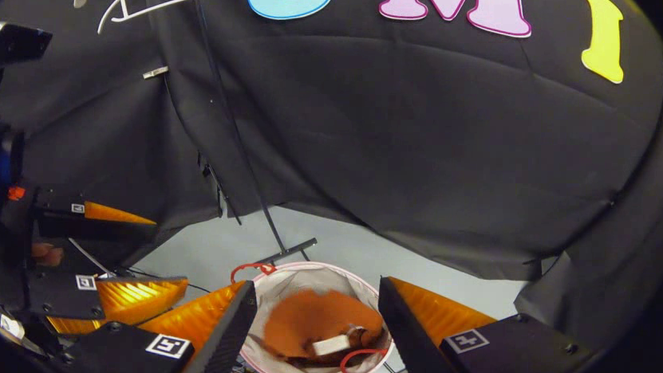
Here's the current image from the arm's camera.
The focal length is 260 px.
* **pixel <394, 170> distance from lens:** 81.2 centimetres
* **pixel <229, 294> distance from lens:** 12.5 centimetres
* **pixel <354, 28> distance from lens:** 49.6 centimetres
